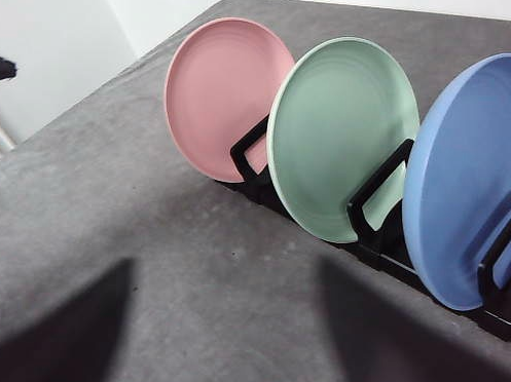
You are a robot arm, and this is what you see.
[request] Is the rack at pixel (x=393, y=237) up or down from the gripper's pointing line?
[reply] Shift down.
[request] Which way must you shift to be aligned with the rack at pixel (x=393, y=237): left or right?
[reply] Right, that's it.
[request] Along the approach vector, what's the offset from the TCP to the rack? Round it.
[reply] Approx. 29 centimetres.
